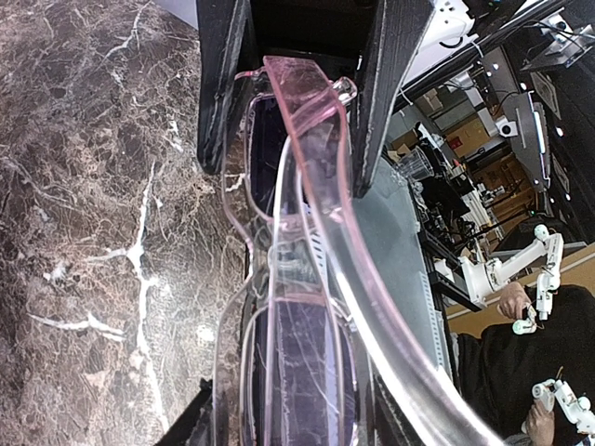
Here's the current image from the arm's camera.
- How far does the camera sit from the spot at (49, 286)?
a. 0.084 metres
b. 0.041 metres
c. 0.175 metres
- c
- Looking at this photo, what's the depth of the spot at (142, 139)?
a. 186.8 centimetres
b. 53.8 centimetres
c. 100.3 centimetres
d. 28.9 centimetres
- d
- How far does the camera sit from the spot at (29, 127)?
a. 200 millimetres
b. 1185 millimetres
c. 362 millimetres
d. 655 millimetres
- a
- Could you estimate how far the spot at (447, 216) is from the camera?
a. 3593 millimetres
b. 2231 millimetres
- a
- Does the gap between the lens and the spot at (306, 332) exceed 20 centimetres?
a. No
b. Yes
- a
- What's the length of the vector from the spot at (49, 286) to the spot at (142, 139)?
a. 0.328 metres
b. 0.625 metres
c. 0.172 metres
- c
